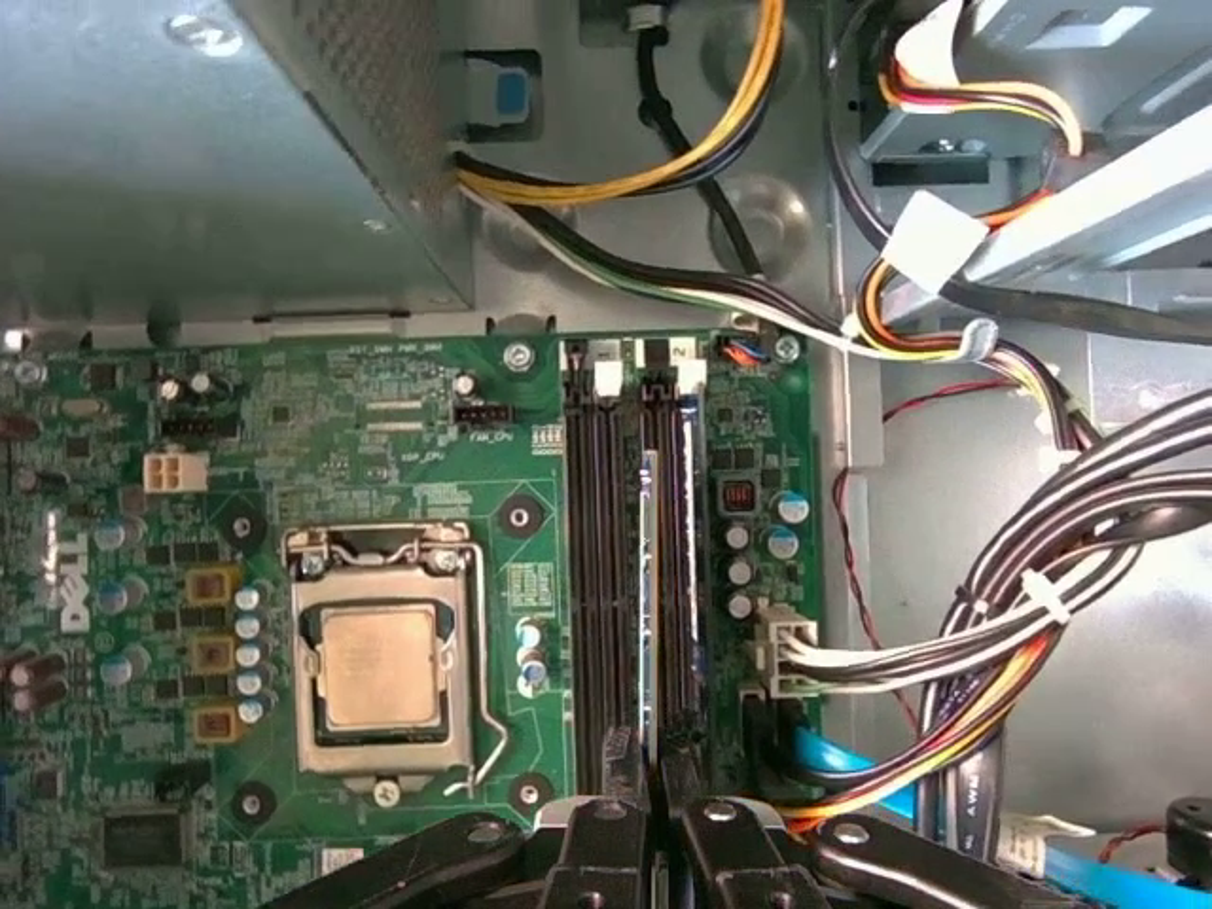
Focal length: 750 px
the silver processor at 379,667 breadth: 32 millimeters.
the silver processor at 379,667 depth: 200 millimeters.
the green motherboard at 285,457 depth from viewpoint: 206 millimeters.
